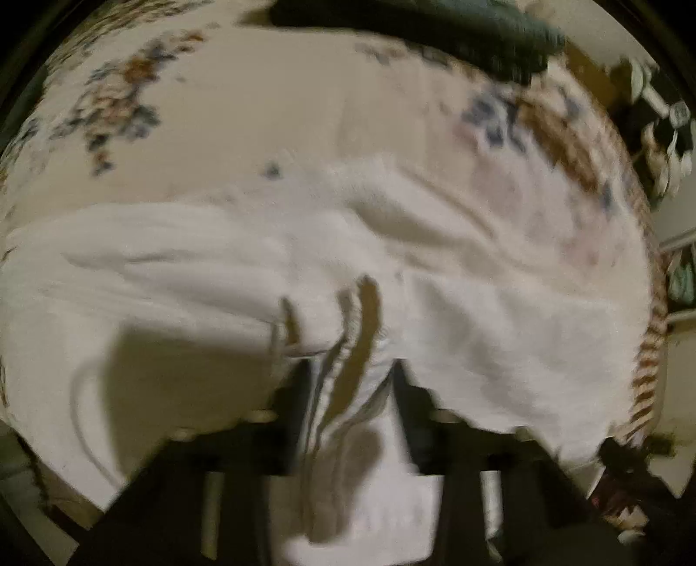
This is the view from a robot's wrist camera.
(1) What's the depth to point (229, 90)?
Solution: 17 centimetres
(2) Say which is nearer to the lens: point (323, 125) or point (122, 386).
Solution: Point (122, 386)
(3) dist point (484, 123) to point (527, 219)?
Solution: 10 centimetres
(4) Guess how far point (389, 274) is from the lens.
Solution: 14 centimetres
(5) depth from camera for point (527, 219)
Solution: 18 centimetres
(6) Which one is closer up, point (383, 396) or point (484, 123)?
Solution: Point (383, 396)
